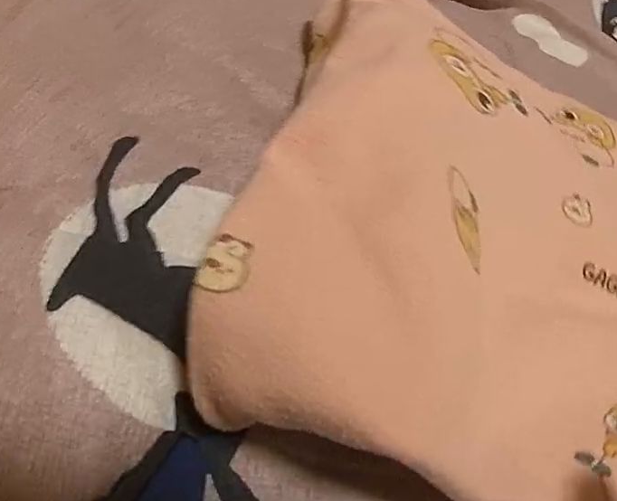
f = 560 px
> I need to know: is point 206,37 nearer the camera than point 355,259 is? Write 1 for yes and 0 for no.
0
> Of point 254,45 and point 377,462, which is a longer way from the camera?
point 254,45
> Based on this photo, what's the distance between point 206,37 and point 355,259?
0.131 m
